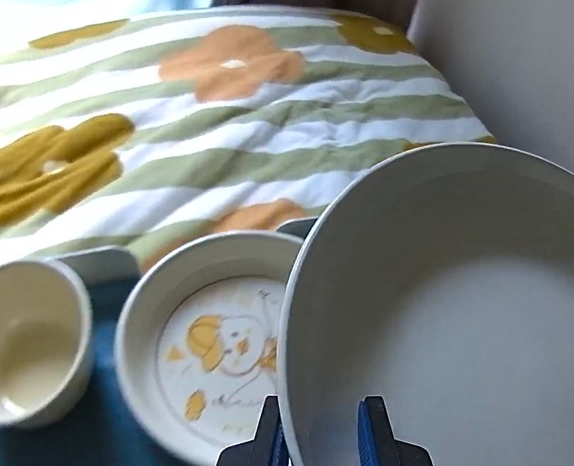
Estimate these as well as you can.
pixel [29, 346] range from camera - 257 mm
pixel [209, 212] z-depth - 585 mm
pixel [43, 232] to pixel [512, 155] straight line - 562 mm
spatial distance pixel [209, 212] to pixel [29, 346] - 351 mm
